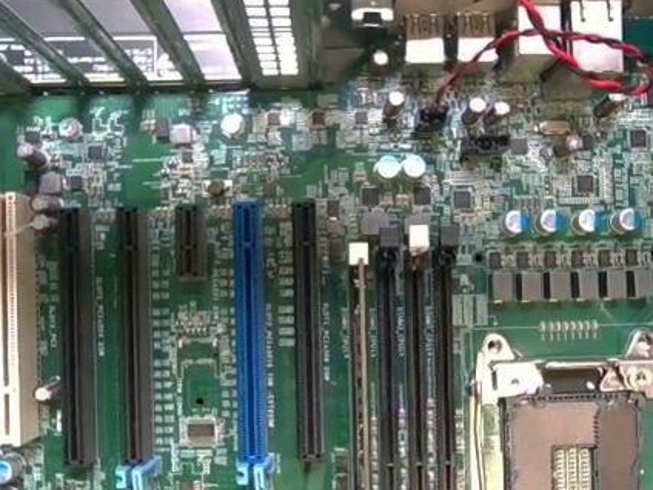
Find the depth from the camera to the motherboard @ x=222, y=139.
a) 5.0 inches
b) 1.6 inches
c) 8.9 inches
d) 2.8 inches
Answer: c
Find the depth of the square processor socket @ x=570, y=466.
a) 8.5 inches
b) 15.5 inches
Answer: a
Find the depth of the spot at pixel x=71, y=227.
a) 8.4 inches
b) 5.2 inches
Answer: a
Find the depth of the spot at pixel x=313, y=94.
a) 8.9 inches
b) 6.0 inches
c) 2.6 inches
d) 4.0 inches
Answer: a
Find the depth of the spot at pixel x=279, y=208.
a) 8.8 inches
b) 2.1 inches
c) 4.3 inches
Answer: a
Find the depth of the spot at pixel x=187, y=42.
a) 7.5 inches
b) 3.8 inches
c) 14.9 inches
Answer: a
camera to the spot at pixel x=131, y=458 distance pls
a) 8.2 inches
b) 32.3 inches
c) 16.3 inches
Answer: a
